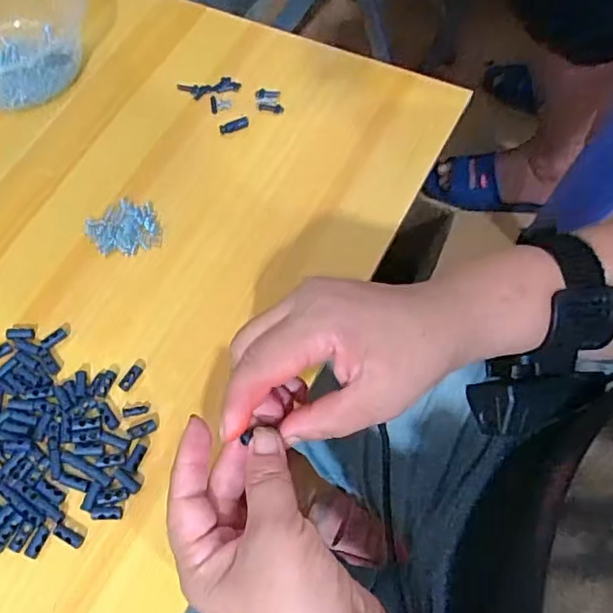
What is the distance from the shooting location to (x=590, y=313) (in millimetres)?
293

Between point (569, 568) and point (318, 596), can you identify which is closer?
point (318, 596)

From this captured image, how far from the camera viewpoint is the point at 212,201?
0.42 m

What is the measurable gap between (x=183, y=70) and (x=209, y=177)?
11.0 centimetres

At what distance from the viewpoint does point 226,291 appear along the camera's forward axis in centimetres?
39.2

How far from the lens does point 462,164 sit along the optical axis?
102.7cm

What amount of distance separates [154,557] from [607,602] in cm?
21.5

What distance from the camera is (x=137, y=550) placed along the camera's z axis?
29.1cm

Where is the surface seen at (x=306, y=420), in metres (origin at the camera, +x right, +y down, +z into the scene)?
(-0.002, 0.057, 0.272)

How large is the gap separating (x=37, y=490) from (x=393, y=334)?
0.23 metres

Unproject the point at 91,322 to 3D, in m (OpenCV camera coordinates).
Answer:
(-0.150, 0.011, 0.365)

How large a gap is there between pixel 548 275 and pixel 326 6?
1110 millimetres

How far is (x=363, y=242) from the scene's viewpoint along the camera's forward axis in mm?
423

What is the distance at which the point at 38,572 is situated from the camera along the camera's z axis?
281 mm

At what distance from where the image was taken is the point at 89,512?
29.7 cm

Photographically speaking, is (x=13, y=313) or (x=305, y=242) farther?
(x=305, y=242)

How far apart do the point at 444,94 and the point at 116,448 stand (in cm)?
37.7

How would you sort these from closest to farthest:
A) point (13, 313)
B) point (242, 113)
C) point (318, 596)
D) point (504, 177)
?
point (318, 596)
point (13, 313)
point (242, 113)
point (504, 177)

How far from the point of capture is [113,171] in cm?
43.0

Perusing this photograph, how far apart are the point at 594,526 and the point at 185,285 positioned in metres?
0.27

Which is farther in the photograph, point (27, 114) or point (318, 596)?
point (27, 114)

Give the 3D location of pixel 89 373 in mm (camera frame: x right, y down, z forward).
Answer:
(-144, 44, 344)

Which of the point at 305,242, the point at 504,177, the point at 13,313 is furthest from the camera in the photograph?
the point at 504,177
